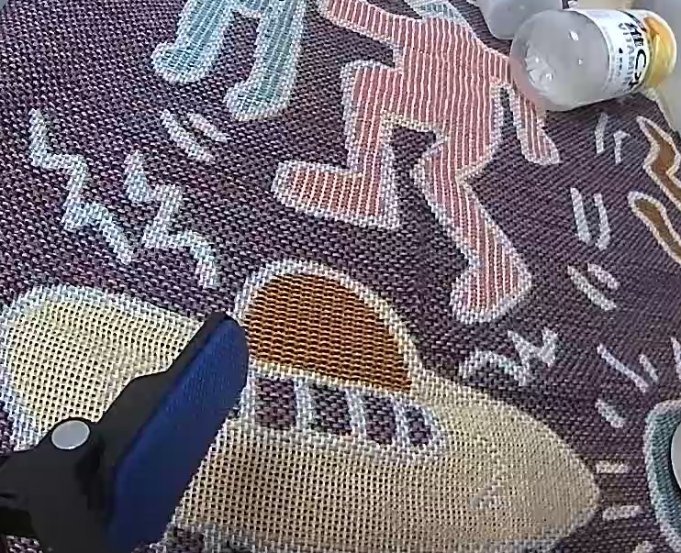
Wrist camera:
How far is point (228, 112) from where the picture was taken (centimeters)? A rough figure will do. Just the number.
25
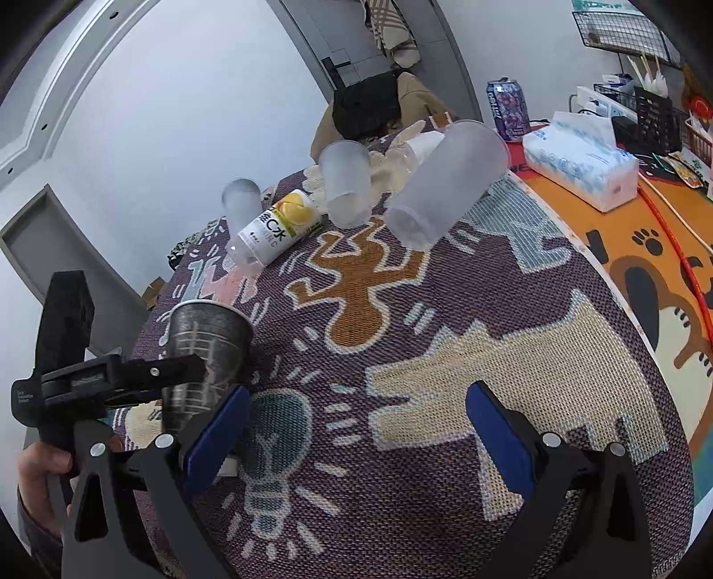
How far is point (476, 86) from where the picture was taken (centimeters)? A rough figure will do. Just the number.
116
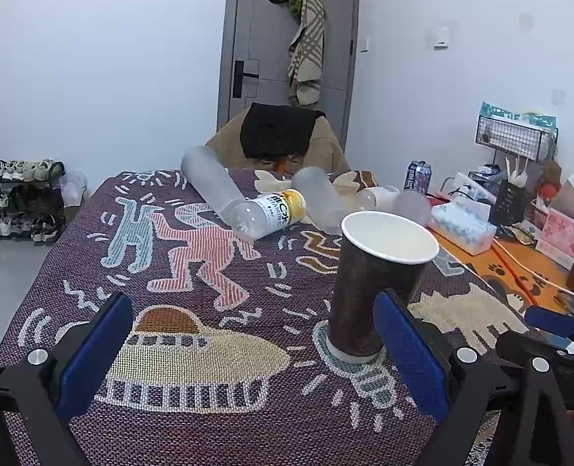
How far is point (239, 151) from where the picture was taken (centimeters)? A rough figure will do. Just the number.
119
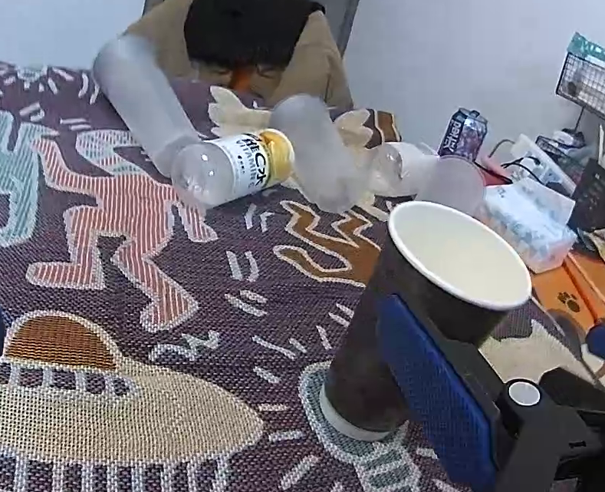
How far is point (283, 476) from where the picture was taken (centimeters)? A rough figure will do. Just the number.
25
